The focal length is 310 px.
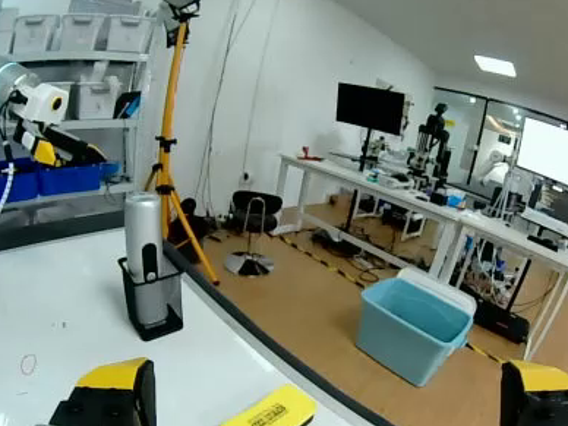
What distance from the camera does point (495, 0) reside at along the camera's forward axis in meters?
1.82

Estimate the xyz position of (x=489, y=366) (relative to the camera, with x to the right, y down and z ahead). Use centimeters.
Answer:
(117.3, 89.5, 133.6)

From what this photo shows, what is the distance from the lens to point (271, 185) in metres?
3.41

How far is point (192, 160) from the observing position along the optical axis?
265.9cm

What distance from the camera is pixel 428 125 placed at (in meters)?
3.41

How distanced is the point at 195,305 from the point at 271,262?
1.82m

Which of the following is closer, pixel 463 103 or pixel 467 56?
pixel 467 56

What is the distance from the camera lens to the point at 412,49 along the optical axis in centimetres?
415.8

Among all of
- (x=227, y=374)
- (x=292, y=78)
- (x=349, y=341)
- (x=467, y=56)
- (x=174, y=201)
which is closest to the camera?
(x=227, y=374)

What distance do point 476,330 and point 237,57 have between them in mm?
2970

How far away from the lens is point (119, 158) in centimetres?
214.6

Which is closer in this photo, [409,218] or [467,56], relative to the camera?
[409,218]

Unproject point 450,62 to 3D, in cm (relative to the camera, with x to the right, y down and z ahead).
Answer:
(263.0, -256.7, 412.7)

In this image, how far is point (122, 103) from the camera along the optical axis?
5.792ft

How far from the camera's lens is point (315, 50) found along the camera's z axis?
315.5 centimetres

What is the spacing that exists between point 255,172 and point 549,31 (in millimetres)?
3464

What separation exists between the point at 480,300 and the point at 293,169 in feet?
7.89

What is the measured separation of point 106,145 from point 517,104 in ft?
19.42

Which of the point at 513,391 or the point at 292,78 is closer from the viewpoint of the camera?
the point at 513,391

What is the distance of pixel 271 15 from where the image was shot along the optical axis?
262.5cm

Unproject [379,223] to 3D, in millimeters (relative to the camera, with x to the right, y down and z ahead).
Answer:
(1192, 122, 3724)

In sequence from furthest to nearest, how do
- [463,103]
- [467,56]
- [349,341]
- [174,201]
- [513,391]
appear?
[463,103] > [467,56] > [174,201] > [349,341] > [513,391]

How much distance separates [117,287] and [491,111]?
5.96m
